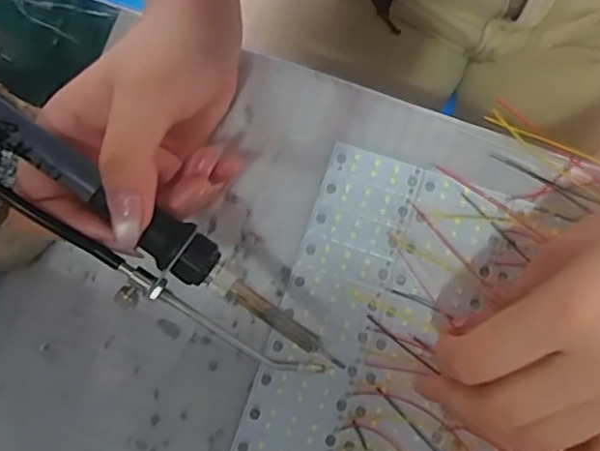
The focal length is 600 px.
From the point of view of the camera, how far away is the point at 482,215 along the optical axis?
11.31 inches

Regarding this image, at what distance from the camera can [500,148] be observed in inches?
11.58

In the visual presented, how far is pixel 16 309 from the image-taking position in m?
0.298

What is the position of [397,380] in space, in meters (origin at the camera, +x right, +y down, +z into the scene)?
(0.046, 0.072, 0.277)

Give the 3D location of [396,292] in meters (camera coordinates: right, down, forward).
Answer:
(0.047, 0.032, 0.285)

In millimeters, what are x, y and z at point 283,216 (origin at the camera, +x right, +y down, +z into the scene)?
(-8, -5, 296)

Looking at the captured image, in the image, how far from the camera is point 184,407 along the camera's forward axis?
0.285 metres

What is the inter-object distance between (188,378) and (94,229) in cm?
8.9

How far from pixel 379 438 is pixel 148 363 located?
114 millimetres

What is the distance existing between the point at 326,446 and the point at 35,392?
13.9 cm

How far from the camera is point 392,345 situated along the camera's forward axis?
280 mm

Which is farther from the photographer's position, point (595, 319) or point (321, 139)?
point (321, 139)

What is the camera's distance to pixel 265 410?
10.99 inches

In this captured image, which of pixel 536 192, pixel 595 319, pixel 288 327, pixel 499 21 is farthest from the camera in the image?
pixel 499 21

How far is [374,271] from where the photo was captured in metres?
0.287

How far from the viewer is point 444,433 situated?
0.272 metres

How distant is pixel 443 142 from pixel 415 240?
0.052 meters

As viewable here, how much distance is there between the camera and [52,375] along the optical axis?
29.0 cm

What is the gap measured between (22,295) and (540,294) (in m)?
0.239

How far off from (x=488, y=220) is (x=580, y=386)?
0.341ft

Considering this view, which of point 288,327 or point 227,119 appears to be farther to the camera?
point 227,119

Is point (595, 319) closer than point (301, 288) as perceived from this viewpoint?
Yes

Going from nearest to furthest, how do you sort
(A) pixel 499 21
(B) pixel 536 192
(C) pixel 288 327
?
(C) pixel 288 327 → (B) pixel 536 192 → (A) pixel 499 21
